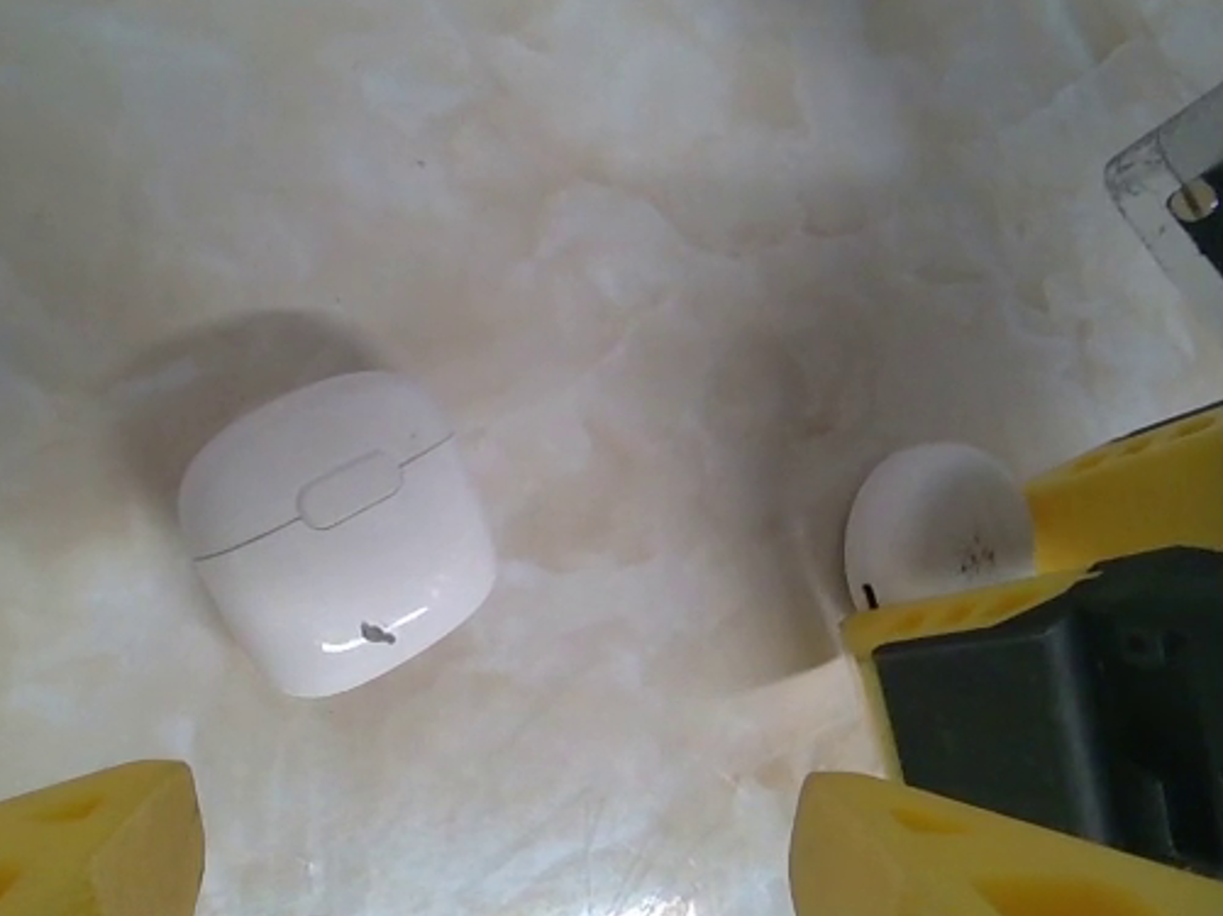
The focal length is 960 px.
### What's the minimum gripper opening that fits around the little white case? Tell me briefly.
Just about 4.3cm.

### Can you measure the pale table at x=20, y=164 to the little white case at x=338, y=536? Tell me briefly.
roughly 7.4cm

